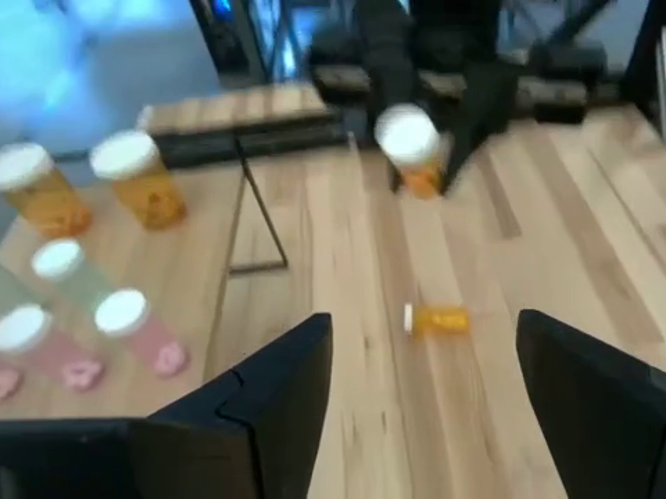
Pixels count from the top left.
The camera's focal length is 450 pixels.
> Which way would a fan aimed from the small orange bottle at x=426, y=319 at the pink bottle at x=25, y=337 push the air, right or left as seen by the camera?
left
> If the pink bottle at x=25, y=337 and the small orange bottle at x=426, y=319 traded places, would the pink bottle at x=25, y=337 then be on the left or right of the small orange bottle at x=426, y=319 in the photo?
right
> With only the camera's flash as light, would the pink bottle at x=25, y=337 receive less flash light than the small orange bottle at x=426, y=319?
no
